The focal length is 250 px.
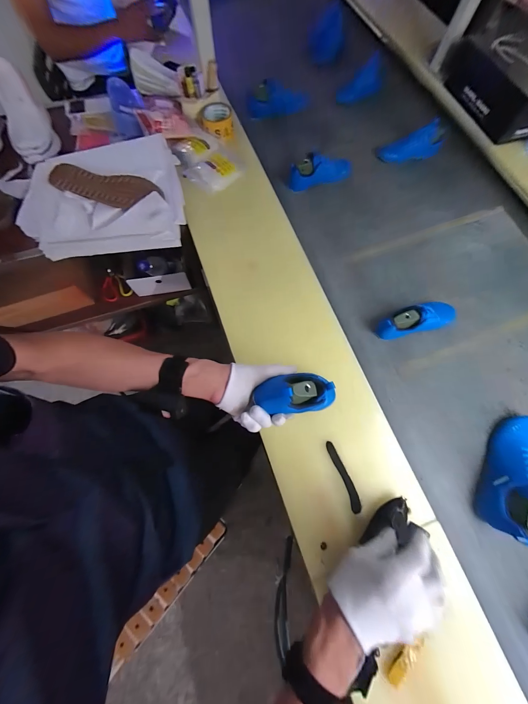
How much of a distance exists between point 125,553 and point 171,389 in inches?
8.22

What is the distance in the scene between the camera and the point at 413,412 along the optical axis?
610 millimetres

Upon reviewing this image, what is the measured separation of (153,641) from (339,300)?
1466mm

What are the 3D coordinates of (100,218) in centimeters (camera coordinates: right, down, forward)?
(-41.5, -33.9, 64.1)

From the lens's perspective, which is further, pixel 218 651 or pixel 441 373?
pixel 218 651

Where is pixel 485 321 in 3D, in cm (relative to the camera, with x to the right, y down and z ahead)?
(61.8, -8.4, 70.5)

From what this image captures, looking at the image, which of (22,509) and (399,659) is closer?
(22,509)

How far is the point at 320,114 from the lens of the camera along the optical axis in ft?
3.010

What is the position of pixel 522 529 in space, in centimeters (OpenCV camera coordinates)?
(48.2, 33.2, 47.2)

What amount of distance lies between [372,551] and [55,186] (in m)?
1.012

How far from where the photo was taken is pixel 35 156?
2.347ft

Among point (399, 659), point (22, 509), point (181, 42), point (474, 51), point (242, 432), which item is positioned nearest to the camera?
point (22, 509)

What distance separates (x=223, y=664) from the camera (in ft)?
3.181

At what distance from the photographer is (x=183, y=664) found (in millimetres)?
983

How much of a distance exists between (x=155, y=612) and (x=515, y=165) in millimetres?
1617

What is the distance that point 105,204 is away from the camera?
0.646 meters

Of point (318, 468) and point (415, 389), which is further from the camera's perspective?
point (415, 389)

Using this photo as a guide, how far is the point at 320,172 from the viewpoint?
78.4cm

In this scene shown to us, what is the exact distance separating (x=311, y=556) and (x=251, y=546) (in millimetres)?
796

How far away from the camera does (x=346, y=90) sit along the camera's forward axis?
0.911 metres

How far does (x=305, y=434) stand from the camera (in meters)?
0.544

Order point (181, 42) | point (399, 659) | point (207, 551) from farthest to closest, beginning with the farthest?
1. point (181, 42)
2. point (207, 551)
3. point (399, 659)

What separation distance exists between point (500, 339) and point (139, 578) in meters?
0.925
